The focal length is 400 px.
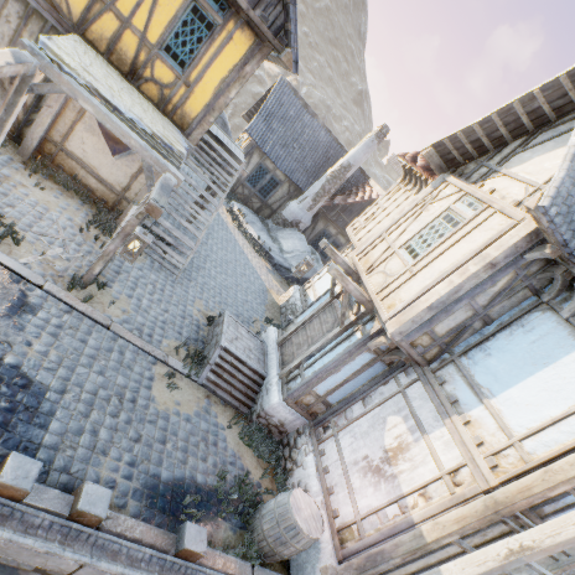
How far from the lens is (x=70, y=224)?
9272 mm

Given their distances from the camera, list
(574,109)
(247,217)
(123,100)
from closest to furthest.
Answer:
(123,100), (574,109), (247,217)

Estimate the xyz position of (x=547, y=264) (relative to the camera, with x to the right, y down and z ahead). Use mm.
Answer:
(4471, -349, 7348)

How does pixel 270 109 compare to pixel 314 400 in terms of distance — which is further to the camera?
pixel 270 109

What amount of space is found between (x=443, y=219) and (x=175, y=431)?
7236 millimetres

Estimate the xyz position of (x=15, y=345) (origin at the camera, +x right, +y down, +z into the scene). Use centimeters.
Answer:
(-435, 92, 594)

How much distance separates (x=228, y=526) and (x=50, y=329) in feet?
15.6

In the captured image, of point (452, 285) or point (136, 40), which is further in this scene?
point (136, 40)

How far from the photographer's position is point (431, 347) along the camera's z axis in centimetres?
798

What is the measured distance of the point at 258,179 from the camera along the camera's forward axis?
2242 cm

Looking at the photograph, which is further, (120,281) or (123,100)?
(120,281)

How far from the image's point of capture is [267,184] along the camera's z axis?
22.6 m

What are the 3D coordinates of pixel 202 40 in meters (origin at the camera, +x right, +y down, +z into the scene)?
(-1.97, -5.53, 9.43)

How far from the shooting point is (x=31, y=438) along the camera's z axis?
5118 millimetres

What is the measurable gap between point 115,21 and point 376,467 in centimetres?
1088

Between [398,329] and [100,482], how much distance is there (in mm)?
5819

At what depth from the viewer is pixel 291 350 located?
34.3ft

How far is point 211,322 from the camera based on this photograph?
1096 centimetres

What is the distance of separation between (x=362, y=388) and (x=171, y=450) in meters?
4.41

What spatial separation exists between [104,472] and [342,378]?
5.33 m

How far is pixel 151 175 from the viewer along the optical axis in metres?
7.73

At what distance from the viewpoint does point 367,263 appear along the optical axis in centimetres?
1034

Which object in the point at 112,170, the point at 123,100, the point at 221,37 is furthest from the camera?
the point at 112,170
